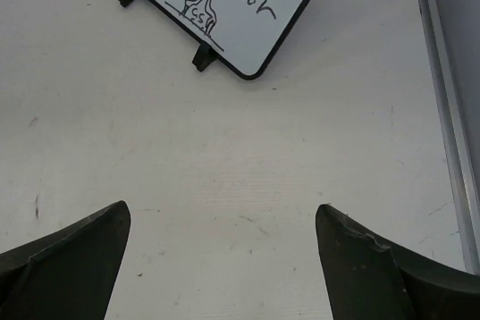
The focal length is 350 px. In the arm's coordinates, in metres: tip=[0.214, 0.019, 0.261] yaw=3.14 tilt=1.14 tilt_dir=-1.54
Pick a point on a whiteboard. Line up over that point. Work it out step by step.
Whiteboard: at (239, 2)
Where the gripper would land: (248, 243)
Error right in the image: about -0.005 m
Error up in the image: about 0.257 m
Image right, in the arm's axes = (cos(yaw), sin(yaw)) = (cos(3.14), sin(3.14)) = (-1.000, 0.002)
Image up, in the arm's axes = (-sin(yaw), cos(yaw)) = (-0.002, -1.000)
Move = error right * image right + error up * image up = -0.005 * (-1.000, 0.002) + 0.257 * (-0.002, -1.000) = (0.004, -0.257) m
Target = tip + move = (0.214, 0.019) + (0.004, -0.257) = (0.218, -0.238) m
Distance to move = sqrt(0.004^2 + (-0.257)^2) = 0.257 m
Lined up to begin with (within 0.02 m)? 0.257 >= 0.02, so no
